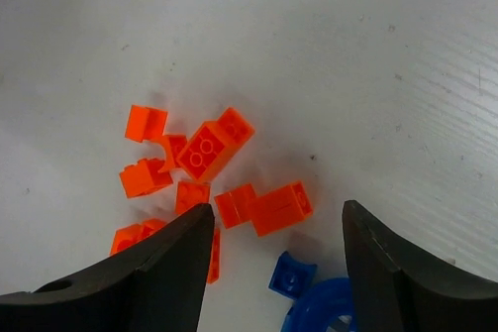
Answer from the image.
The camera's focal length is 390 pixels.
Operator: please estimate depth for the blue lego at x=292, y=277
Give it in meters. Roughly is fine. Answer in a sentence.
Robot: In camera coordinates, the blue lego at x=292, y=277 has a depth of 0.17 meters.
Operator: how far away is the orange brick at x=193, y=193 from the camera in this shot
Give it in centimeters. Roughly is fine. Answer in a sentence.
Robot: The estimated depth of the orange brick at x=193, y=193 from the camera is 18 centimeters.
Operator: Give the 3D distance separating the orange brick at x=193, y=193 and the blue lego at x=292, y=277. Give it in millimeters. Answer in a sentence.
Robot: In the real scene, the orange brick at x=193, y=193 and the blue lego at x=292, y=277 are separated by 59 millimeters, point to point.
